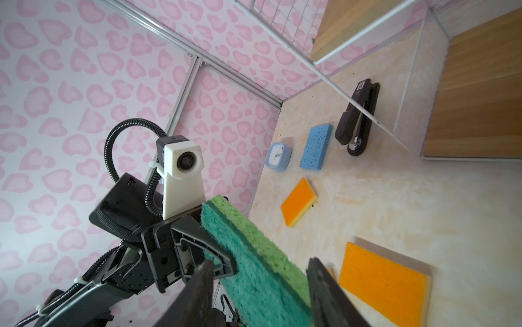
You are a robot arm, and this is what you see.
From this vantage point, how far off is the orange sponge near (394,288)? around 9.8in
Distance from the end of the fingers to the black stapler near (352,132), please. around 14.0in
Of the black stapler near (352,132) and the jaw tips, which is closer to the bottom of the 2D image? the jaw tips
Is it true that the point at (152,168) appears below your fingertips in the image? no
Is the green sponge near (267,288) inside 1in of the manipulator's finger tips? no
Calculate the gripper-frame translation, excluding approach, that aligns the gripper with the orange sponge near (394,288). right: 7.3in / down: 6.5in
